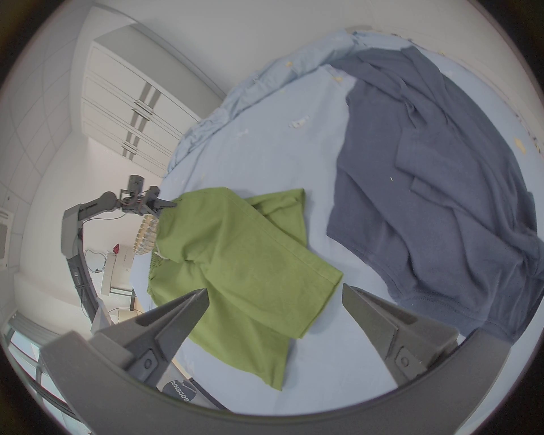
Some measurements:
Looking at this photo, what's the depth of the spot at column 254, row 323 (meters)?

0.159

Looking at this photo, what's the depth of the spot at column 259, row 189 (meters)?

0.270

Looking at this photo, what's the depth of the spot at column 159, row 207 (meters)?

0.368

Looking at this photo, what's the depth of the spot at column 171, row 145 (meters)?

1.424

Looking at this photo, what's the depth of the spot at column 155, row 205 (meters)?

0.370

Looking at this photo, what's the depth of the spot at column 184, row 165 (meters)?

0.772

